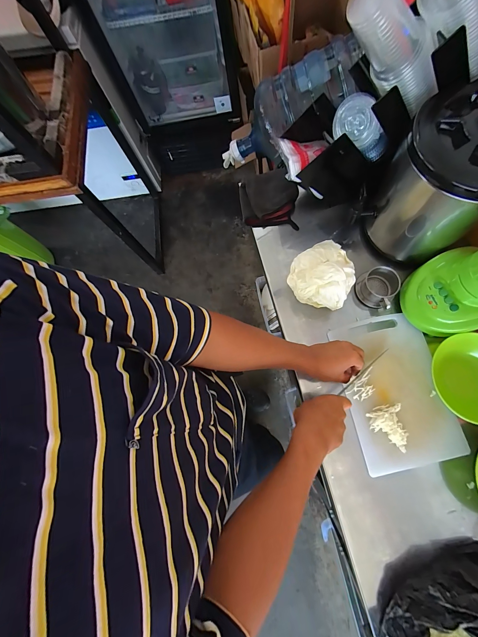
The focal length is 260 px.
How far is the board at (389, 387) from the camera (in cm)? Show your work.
Edge pixels: (376, 317), (422, 466)
Actual size ≈ 33.5 cm
Size in the image = √((422 − 376)² + (466 − 317)²) = 156 px
Depth = focal length × actual size ÷ size in the image = 260 × 33.5 ÷ 156 = 55.8 cm
